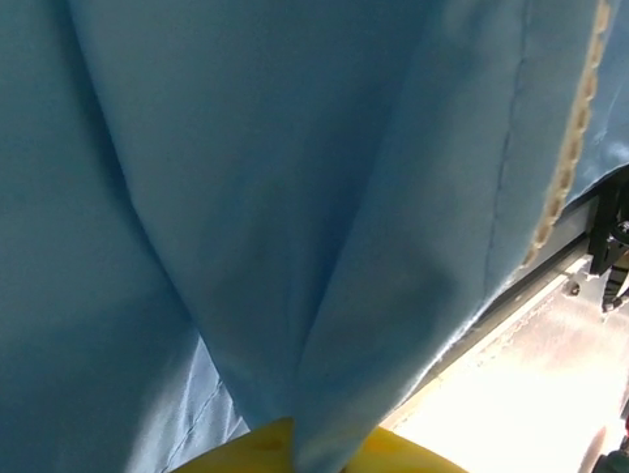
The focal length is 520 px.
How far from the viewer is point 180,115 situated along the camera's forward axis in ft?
0.30

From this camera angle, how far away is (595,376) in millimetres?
491

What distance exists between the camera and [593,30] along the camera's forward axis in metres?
0.07

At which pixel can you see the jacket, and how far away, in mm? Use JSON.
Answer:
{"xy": [236, 141], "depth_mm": 97}

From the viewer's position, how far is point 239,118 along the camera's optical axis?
0.10 meters

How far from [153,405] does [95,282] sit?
34 mm

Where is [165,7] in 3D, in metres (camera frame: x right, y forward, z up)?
(-0.024, 0.085, 0.037)

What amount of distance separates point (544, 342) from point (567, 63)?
30.4cm

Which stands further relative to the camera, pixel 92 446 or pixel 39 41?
pixel 92 446

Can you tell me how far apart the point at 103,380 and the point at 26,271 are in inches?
1.15

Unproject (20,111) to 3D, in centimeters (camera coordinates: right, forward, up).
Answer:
(-4.6, 8.1, 1.9)

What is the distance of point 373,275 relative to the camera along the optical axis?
2.96 inches

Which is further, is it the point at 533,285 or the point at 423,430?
the point at 533,285

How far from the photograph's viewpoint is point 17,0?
0.253ft

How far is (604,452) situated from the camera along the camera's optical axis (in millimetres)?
697

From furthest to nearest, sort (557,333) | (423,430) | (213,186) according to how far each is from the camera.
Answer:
(557,333) > (423,430) > (213,186)

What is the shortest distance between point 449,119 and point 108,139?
0.193 ft

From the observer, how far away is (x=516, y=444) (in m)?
0.36
